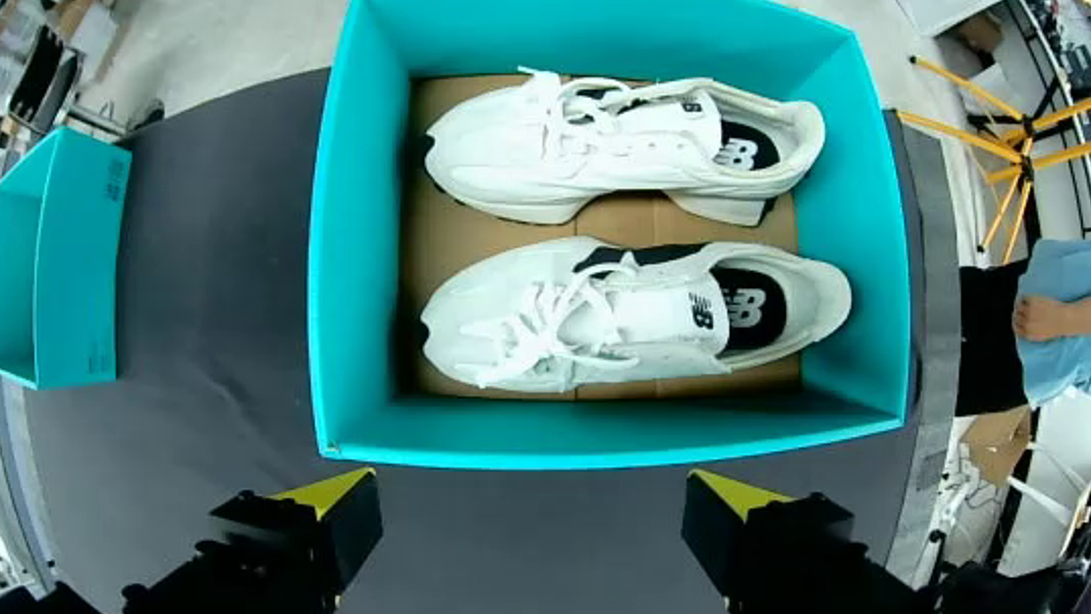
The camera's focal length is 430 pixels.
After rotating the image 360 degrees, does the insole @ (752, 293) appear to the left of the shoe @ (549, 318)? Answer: No
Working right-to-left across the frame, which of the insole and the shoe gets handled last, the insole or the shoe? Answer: The shoe
